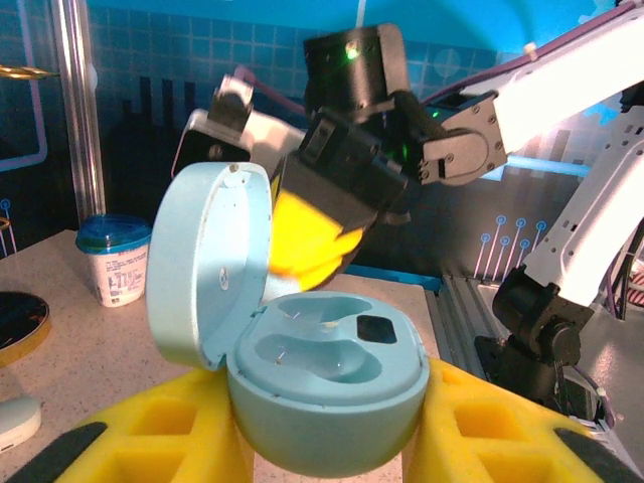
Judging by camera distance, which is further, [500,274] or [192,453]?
[500,274]

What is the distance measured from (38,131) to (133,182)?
0.573 feet

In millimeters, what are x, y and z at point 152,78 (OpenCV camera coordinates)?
(-309, -295, 707)

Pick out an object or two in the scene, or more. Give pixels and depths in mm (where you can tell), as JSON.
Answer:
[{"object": "yoghurt cup", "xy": [116, 257], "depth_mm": 508}, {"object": "lid", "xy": [206, 267]}, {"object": "pale blue charging case", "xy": [332, 377]}]

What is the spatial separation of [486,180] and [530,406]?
692mm

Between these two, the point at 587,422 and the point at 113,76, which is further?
the point at 113,76

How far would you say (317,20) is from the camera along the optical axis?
0.642 metres

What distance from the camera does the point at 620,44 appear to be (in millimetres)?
304

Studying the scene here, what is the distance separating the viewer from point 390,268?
0.779m

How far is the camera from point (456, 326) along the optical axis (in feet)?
1.993

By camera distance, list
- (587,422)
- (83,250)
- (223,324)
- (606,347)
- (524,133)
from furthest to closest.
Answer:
1. (606,347)
2. (83,250)
3. (587,422)
4. (524,133)
5. (223,324)

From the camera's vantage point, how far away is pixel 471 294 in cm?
69.7

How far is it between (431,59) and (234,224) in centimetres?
65.4

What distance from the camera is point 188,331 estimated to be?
0.062 meters

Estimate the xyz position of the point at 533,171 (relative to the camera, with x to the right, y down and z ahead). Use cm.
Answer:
(37.1, -12.1, 68.1)

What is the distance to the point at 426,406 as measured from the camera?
68 mm

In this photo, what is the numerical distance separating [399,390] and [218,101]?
21.0 cm

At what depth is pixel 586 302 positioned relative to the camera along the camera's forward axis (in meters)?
0.397
